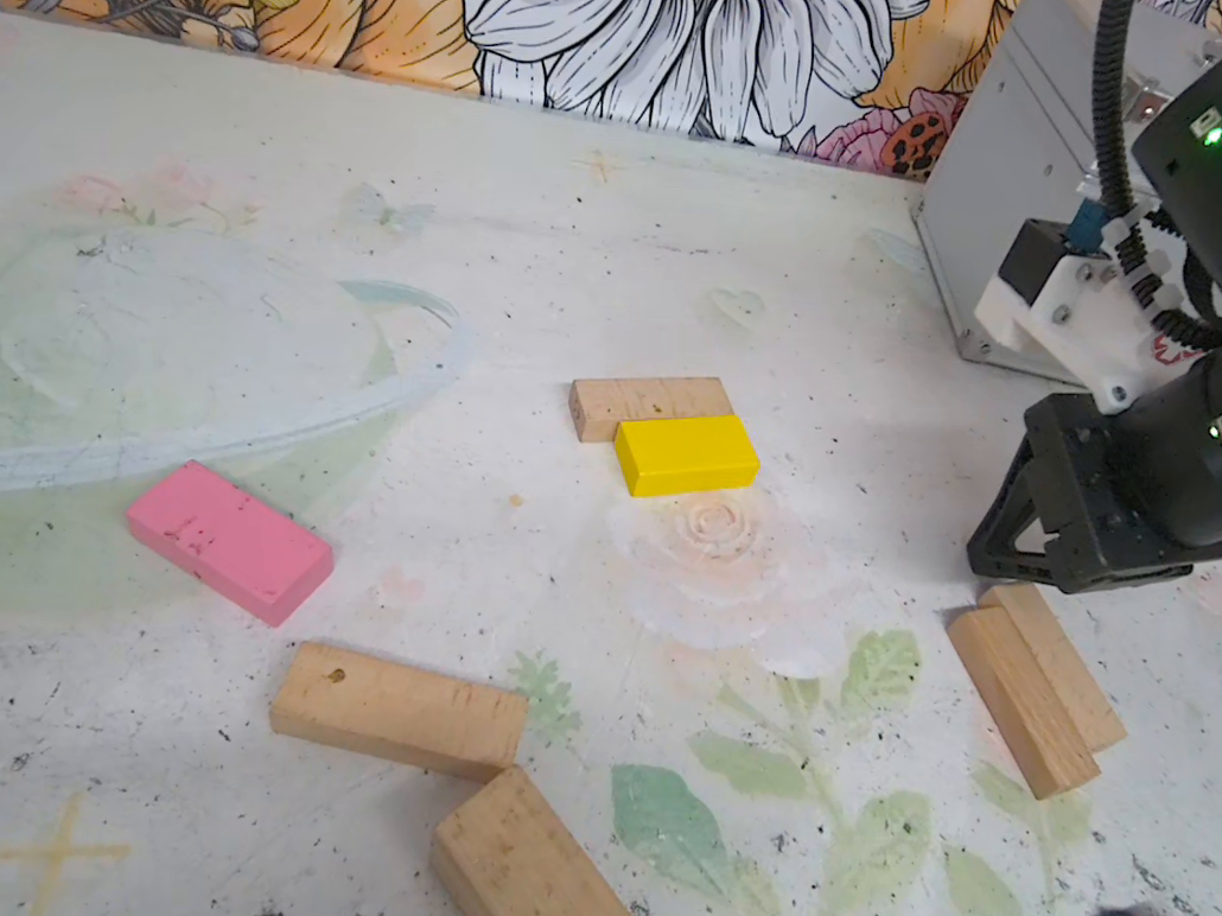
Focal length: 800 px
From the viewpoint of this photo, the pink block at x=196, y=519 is 27.4 centimeters away.
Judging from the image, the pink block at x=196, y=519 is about 6.4 centimeters long.
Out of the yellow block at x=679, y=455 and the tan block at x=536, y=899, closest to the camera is the tan block.
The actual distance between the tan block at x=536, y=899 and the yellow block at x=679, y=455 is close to 18.8 centimeters.
